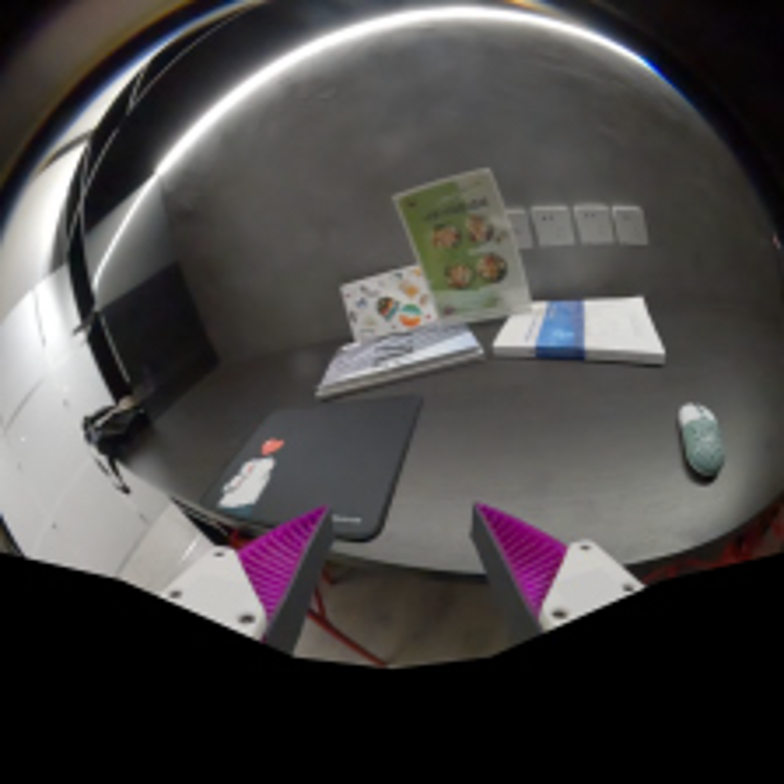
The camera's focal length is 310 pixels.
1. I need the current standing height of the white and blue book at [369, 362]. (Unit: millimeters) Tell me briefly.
It's 21 mm tall.
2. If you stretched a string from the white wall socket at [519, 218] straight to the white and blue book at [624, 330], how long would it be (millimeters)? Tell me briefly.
The distance is about 325 mm.
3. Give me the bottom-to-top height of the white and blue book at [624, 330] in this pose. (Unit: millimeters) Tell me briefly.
I'd say 35 mm.
